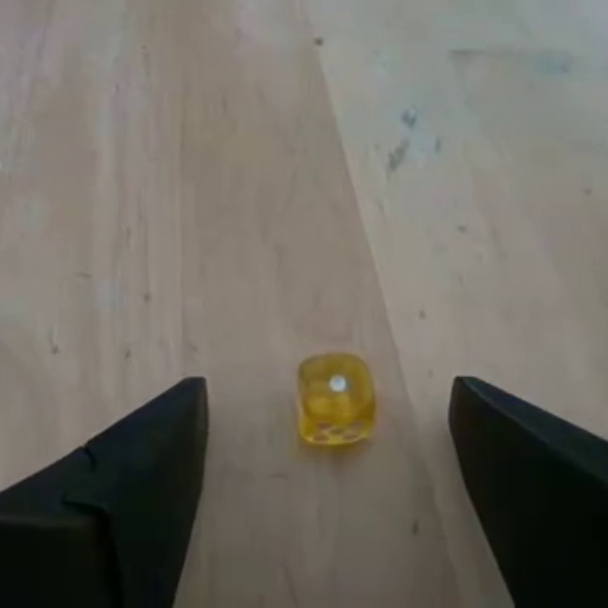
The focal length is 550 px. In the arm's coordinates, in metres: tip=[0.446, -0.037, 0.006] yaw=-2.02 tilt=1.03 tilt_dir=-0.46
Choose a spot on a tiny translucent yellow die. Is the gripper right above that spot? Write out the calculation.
Tiny translucent yellow die: pixel (336, 404)
Going straight down, the gripper lands at: (327, 399)
Gap right in the image ≈ 0.001 m
Gap up in the image ≈ -0.004 m
Image right, in the arm's axes = (cos(yaw), sin(yaw)) = (cos(-2.02), sin(-2.02)) = (-0.434, -0.901)
Image up, in the arm's axes = (-sin(yaw), cos(yaw)) = (0.901, -0.434)
Move = gap right × image right + gap up × image up = 0.001 × (-0.434, -0.901) + (-0.004) × (0.901, -0.434) = (-0.004, 0.001) m
Target = tip + move = (0.446, -0.037) + (-0.004, 0.001) = (0.442, -0.036) m
Length of the move = √((-0.004)² + 0.001²) = 0.004 m
Lined up (within 0.02 m)? 0.004 < 0.02, so yes
